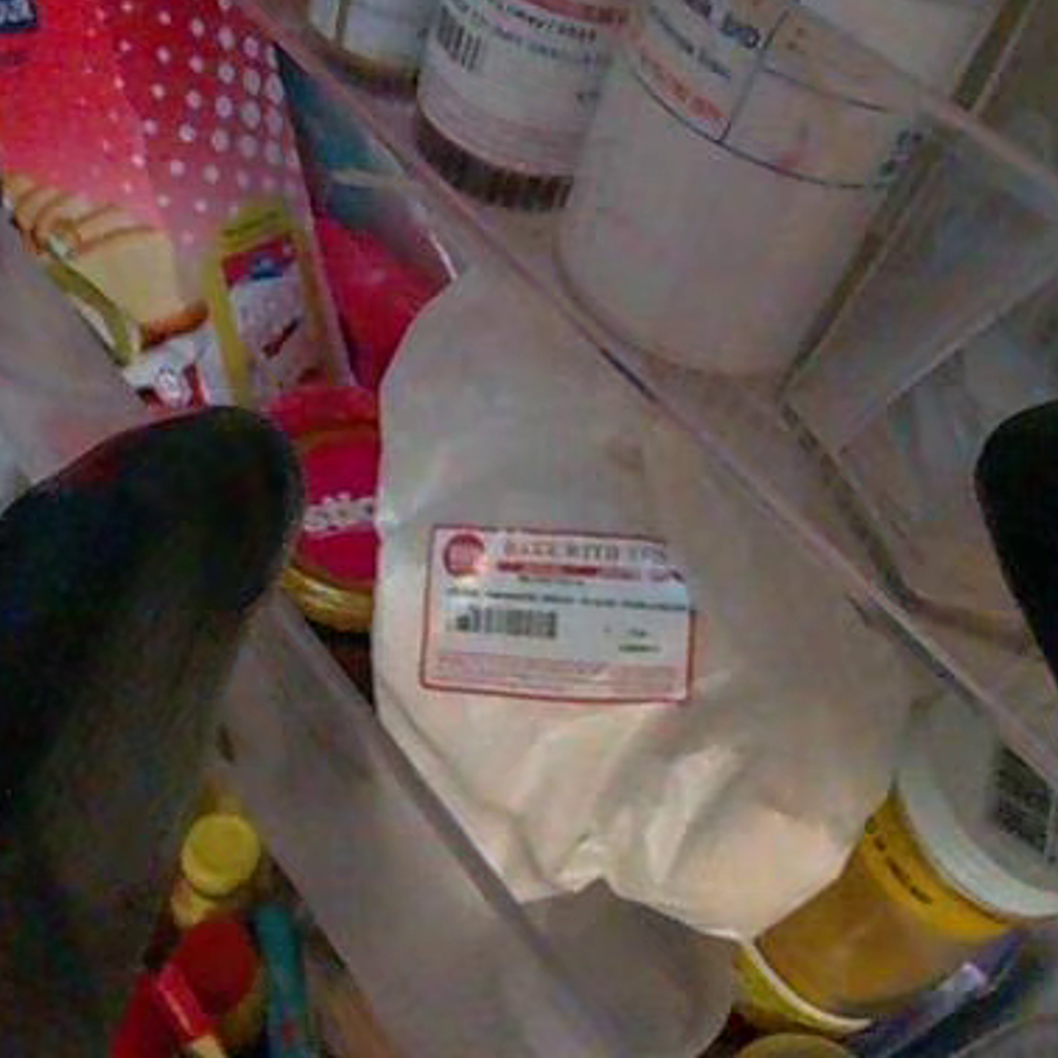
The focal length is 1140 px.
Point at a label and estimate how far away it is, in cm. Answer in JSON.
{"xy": [580, 617], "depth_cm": 23.2}
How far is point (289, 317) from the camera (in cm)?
35.5
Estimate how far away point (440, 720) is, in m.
0.236
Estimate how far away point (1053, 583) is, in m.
0.088
